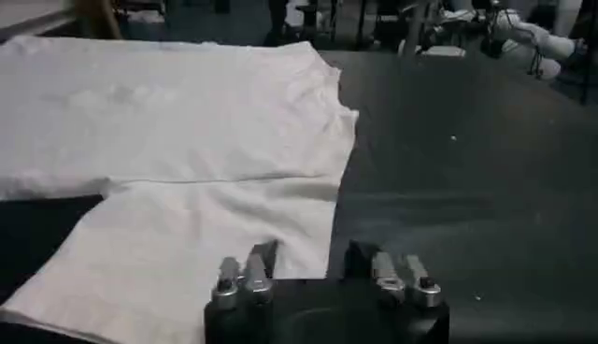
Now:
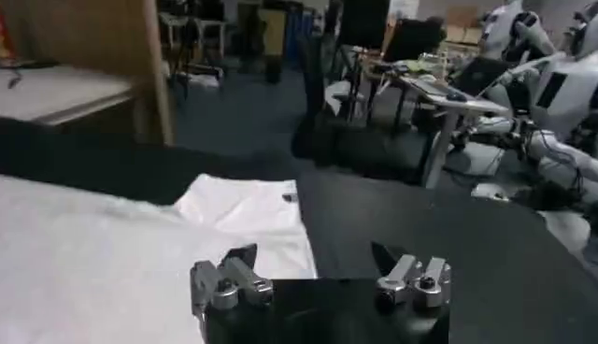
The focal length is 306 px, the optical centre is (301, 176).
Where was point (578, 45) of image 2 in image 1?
out of view
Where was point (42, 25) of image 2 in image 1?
out of view
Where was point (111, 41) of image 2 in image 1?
out of view
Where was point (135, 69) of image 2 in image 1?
out of view
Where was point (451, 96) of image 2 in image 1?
out of view
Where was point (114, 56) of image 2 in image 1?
out of view
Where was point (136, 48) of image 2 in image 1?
out of view
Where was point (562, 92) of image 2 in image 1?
out of view
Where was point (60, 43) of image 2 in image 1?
out of view
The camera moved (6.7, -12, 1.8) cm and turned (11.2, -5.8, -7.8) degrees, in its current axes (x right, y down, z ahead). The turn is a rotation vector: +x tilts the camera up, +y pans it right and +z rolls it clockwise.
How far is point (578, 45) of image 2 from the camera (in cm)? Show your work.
In image 1: out of view, so can't triangulate
Depth ≈ 144.3 cm
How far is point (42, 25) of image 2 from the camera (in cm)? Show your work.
In image 1: out of view, so can't triangulate
Depth ≈ 133.1 cm
